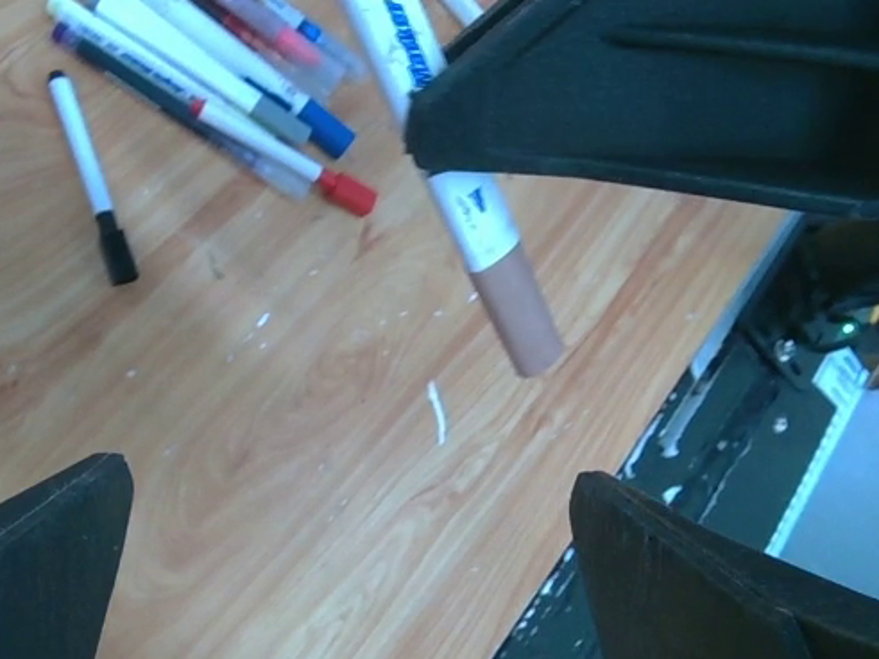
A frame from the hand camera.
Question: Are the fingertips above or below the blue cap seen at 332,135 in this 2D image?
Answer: Below.

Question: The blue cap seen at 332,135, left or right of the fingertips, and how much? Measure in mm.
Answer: 13 mm to the left.

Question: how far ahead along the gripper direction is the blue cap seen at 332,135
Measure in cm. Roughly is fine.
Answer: 28 cm.

